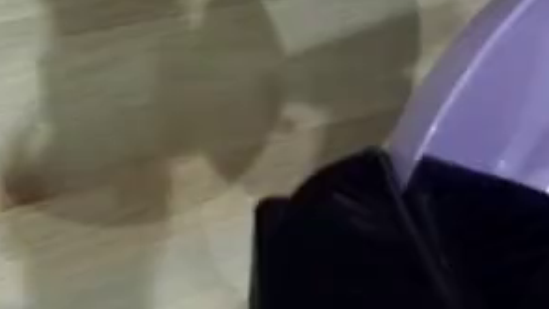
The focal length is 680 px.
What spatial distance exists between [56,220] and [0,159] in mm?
50

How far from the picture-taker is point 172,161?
43.2 centimetres

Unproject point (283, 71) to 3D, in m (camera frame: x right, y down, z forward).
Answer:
(0.006, -0.056, 0.453)

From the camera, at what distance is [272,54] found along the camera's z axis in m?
0.45

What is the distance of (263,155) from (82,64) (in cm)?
13.4

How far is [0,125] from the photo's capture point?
0.38m

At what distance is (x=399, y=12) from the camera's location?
0.48 meters

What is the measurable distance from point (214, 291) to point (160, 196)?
3.12 inches

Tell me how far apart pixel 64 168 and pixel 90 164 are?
0.02m

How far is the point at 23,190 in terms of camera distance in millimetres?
395

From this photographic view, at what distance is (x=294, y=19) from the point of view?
0.45m

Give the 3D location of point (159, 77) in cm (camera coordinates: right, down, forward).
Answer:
(-7.2, -4.8, 41.8)

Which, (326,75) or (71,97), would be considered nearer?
(71,97)

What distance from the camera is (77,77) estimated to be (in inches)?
15.60

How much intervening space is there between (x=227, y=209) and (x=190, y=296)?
63 millimetres

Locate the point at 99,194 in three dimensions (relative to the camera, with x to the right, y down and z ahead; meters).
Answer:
(-0.109, 0.025, 0.416)

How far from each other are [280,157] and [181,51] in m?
0.10

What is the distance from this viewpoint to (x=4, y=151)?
387 millimetres

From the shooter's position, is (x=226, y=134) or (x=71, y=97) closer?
(x=71, y=97)

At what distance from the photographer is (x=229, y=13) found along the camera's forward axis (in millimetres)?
430
